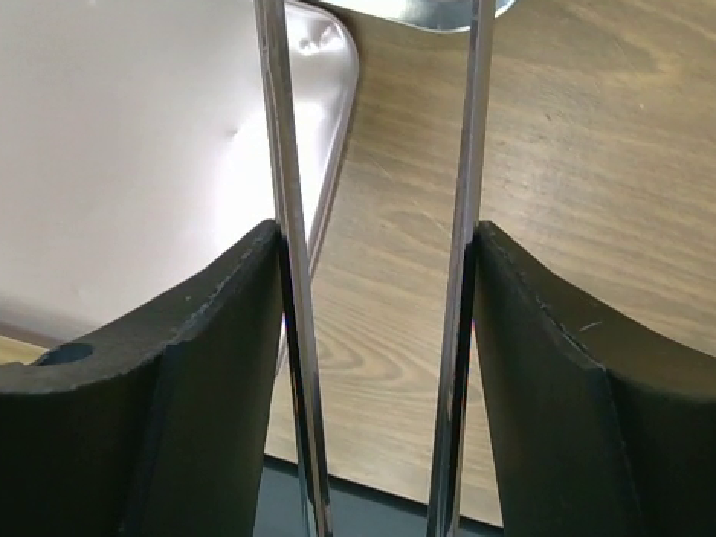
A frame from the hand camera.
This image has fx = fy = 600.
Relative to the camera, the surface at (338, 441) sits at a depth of 295 millimetres.
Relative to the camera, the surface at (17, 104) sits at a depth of 261 millimetres.
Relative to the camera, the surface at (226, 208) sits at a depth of 266 millimetres.
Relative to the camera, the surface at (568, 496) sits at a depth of 76 millimetres.
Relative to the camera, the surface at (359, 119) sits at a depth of 250 millimetres.
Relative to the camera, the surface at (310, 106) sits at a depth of 250 millimetres.
